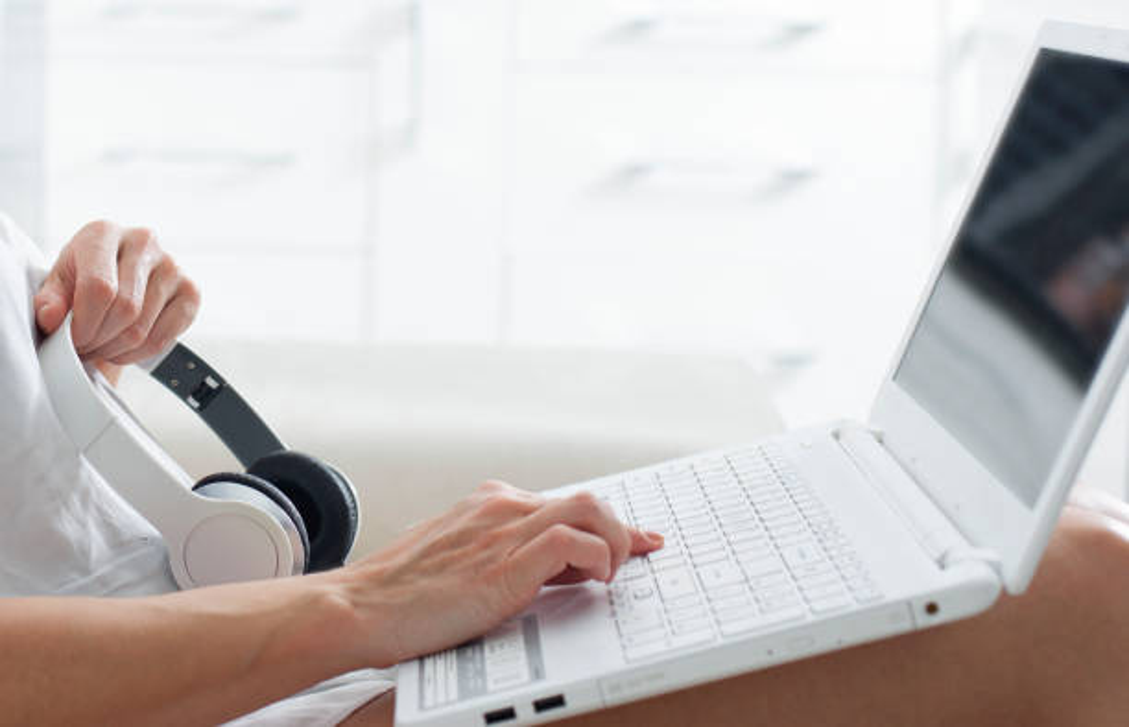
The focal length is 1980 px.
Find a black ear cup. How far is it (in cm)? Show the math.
Location: (314, 502)
Edge pixels: (281, 451), (347, 554)
Apparent size = sqrt((347 - 281)^2 + (554 - 451)^2) = 122 px
Real size ≈ 7.0 cm
Distance = focal length * real size / apparent size = 1980 * 7.0 / 122 = 113.6 cm
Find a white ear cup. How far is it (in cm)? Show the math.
Location: (238, 541)
Edge pixels: (185, 537), (301, 543)
Apparent size = sqrt((301 - 185)^2 + (543 - 537)^2) = 116 px
Real size ≈ 6.0 cm
Distance = focal length * real size / apparent size = 1980 * 6.0 / 116 = 102.4 cm
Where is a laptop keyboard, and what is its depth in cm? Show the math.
Location: (727, 552)
Edge pixels: (624, 563), (845, 541)
Apparent size = sqrt((845 - 624)^2 + (563 - 541)^2) = 222 px
Real size ≈ 10.8 cm
Distance = focal length * real size / apparent size = 1980 * 10.8 / 222 = 96.3 cm
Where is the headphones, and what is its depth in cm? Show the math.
Location: (220, 504)
Edge pixels: (39, 360), (342, 563)
Apparent size = sqrt((342 - 39)^2 + (563 - 360)^2) = 365 px
Real size ≈ 18.8 cm
Distance = focal length * real size / apparent size = 1980 * 18.8 / 365 = 102.0 cm
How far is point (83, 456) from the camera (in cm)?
101.0
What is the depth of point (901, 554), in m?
0.918
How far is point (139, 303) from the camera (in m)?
1.083
